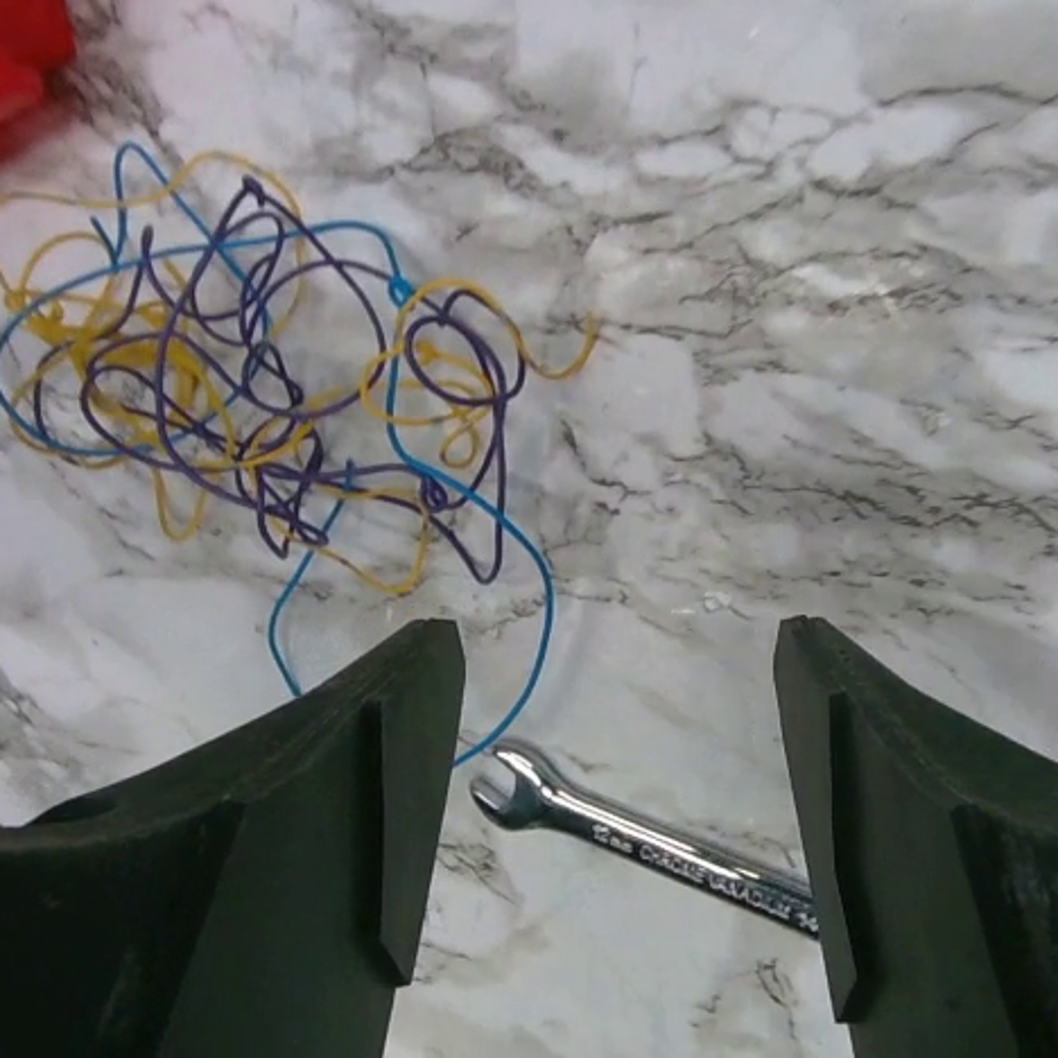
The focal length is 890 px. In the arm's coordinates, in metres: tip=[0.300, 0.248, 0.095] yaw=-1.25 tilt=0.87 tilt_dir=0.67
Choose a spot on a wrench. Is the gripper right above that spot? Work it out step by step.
Wrench: pixel (543, 799)
Going straight down, the gripper lands at: (747, 576)
Gap right in the image ≈ -0.058 m
Gap up in the image ≈ -0.065 m
Image right, in the arm's axes = (cos(yaw), sin(yaw)) = (cos(-1.25), sin(-1.25)) = (0.315, -0.949)
Image up, in the arm's axes = (-sin(yaw), cos(yaw)) = (0.949, 0.315)
Move = gap right × image right + gap up × image up = -0.058 × (0.315, -0.949) + (-0.065) × (0.949, 0.315) = (-0.080, 0.035) m
Target = tip + move = (0.300, 0.248) + (-0.080, 0.035) = (0.220, 0.283) m
Length of the move = √((-0.080)² + 0.035²) = 0.087 m
Lined up (within 0.02 m)? 0.087 ≥ 0.02, so no
